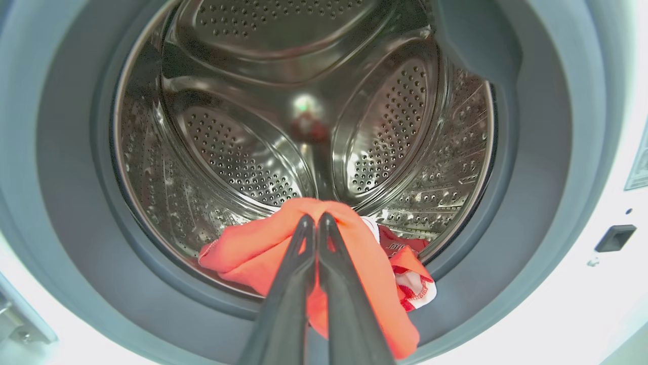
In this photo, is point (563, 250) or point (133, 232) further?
point (133, 232)

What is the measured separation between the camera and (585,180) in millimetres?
114

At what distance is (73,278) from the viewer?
0.12 metres

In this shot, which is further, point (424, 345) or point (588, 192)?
point (424, 345)

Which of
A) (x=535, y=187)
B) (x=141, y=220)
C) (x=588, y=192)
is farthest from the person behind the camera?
(x=141, y=220)

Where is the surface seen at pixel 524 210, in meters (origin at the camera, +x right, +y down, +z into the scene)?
(0.131, 0.021, 0.157)

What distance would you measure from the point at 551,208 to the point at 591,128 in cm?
5.1

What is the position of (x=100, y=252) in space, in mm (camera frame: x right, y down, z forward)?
(-127, 43, 138)

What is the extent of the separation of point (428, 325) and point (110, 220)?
248 millimetres

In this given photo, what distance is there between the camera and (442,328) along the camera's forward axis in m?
0.20

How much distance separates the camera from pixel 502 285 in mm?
169

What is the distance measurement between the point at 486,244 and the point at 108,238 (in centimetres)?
26.4

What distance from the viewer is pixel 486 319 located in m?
0.17

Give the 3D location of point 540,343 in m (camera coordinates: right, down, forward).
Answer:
(0.169, 0.128, 0.181)

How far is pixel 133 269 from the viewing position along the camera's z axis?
166 millimetres

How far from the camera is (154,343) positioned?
0.16 meters

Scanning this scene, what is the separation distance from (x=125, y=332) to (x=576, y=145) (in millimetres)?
267

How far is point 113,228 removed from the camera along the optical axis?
15.3 centimetres

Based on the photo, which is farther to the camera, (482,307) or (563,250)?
(482,307)

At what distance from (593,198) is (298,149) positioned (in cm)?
35.0

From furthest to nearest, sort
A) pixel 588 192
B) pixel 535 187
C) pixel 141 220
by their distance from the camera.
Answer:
pixel 141 220 > pixel 535 187 > pixel 588 192

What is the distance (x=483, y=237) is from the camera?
197mm

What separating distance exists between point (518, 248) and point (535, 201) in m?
0.04
